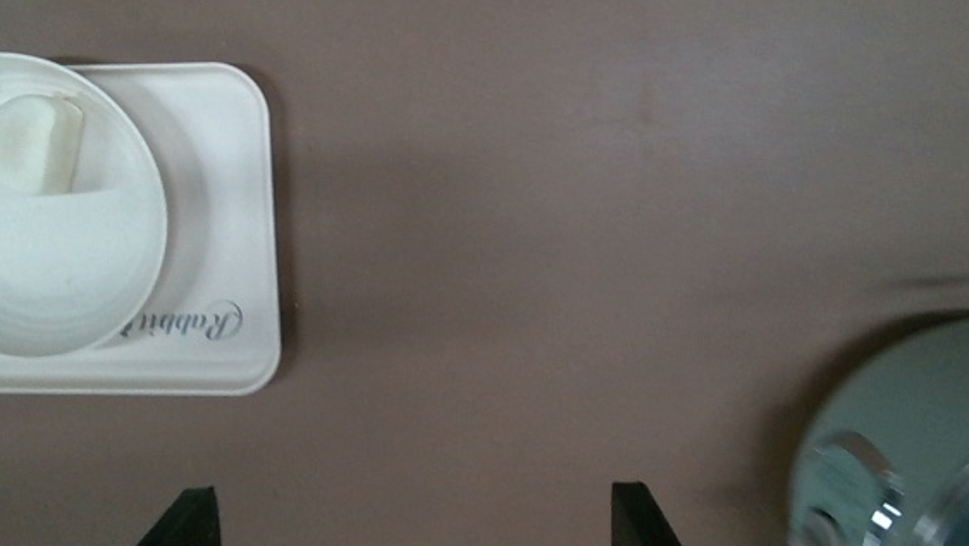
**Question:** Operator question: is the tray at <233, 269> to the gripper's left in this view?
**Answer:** Yes

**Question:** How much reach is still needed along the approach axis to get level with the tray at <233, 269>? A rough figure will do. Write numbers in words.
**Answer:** Twenty-nine centimetres

